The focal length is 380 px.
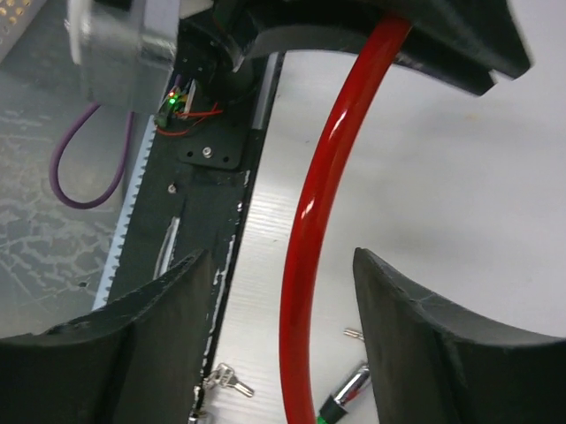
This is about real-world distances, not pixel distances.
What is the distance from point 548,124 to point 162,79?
15.63 inches

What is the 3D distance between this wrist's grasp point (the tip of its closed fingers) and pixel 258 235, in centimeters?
23.4

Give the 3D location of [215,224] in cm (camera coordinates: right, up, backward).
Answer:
(-6.8, -1.3, -38.8)

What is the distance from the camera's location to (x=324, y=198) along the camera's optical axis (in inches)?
5.30

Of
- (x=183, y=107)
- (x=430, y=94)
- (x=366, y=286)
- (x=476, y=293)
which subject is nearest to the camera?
(x=366, y=286)

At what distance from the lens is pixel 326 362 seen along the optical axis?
13.54 inches

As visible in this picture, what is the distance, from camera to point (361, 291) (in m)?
0.129

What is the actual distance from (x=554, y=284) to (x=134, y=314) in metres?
0.374

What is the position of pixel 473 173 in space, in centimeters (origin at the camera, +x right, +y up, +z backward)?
(18.5, 3.7, -36.8)

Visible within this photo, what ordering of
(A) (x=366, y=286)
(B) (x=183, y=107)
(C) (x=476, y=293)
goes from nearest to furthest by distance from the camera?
(A) (x=366, y=286) → (C) (x=476, y=293) → (B) (x=183, y=107)

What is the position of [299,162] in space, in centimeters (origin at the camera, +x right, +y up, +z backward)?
(1.7, 5.1, -39.5)

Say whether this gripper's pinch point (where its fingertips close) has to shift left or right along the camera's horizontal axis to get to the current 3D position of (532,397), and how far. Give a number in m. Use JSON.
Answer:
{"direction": "right", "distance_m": 0.030}

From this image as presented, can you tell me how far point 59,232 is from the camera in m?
0.407

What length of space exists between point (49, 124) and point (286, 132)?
278 mm

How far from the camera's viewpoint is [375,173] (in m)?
0.381

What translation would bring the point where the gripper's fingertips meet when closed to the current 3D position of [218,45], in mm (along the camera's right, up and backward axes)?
(-50, 147, -148)

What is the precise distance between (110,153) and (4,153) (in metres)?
0.132

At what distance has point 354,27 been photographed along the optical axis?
0.150 metres

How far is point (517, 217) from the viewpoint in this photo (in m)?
0.352

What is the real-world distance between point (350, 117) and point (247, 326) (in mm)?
276

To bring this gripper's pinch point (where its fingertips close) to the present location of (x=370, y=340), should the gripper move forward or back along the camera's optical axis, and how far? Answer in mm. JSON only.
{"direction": "back", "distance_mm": 32}

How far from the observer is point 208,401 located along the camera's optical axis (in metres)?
0.348

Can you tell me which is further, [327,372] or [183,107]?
[183,107]

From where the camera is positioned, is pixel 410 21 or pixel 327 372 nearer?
pixel 410 21

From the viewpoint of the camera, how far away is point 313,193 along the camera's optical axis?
0.135 m

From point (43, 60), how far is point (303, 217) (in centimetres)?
48.5

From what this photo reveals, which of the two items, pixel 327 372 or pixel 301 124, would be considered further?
pixel 301 124
